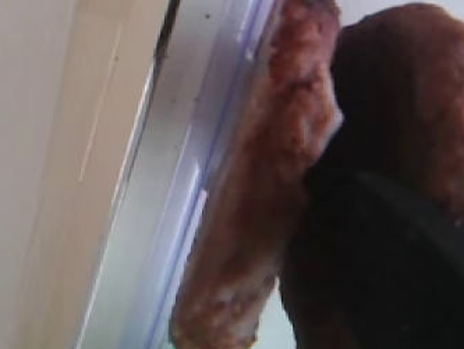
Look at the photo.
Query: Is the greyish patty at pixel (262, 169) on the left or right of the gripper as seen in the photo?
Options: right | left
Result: right
